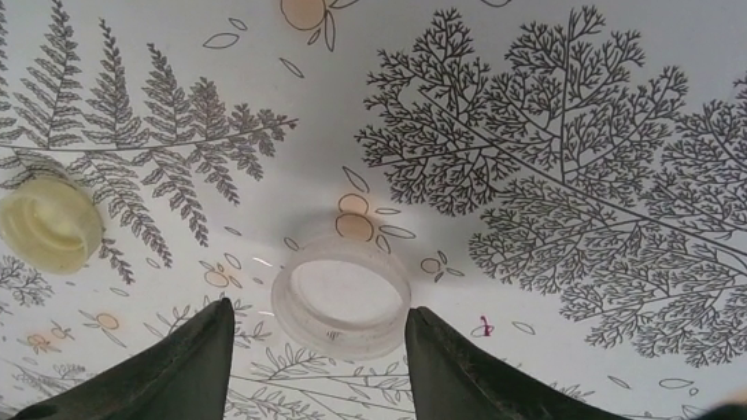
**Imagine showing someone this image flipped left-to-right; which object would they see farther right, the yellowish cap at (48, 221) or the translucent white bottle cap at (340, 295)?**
the yellowish cap

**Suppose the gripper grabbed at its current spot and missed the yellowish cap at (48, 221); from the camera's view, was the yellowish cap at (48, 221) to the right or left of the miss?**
left

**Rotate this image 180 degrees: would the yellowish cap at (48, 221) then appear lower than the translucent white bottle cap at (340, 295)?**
yes

